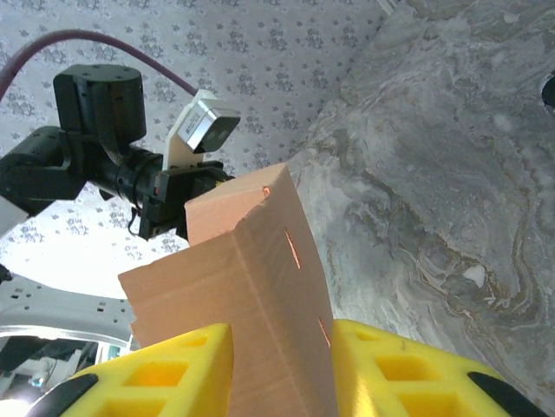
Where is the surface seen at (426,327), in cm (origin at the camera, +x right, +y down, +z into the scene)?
(14.2, 11.4, 32.4)

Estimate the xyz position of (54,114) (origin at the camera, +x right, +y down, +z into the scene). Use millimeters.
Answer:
(-434, -183, 648)

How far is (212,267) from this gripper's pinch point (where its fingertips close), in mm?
33

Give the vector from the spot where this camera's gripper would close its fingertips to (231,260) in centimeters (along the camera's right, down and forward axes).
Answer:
(-1.6, -1.9, 1.7)

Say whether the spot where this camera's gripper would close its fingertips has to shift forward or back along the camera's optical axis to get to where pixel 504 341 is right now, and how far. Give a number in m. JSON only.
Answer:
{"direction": "forward", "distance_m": 0.175}

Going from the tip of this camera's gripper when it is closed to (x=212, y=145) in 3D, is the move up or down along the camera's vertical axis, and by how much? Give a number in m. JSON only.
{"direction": "up", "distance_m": 0.093}

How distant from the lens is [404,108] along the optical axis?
0.525m

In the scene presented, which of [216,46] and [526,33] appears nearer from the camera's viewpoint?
[526,33]

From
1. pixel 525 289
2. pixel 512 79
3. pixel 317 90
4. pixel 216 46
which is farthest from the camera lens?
pixel 317 90

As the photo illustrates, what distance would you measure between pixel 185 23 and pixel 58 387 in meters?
0.739

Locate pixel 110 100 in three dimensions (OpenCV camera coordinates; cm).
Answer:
(-14.4, -9.3, 28.9)

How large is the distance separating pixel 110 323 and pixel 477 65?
1.997 feet

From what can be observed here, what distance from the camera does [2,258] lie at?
68.8 centimetres

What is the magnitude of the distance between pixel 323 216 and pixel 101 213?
0.481m

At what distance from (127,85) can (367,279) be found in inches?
12.96

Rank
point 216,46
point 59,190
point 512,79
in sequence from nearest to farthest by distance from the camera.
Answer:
point 59,190 < point 512,79 < point 216,46

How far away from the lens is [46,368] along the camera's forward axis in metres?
1.205

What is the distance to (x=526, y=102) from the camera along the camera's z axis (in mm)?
359

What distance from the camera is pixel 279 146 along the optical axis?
80.8 centimetres

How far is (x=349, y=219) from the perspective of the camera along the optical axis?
49.7 centimetres

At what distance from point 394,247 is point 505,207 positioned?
4.86 inches

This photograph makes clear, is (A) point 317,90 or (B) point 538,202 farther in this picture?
(A) point 317,90

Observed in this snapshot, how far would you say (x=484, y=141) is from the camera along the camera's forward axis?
0.377 metres

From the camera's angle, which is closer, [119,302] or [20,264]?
[119,302]

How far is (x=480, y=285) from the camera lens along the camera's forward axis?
0.997ft

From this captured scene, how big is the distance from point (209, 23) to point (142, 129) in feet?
1.507

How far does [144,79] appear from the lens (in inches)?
26.58
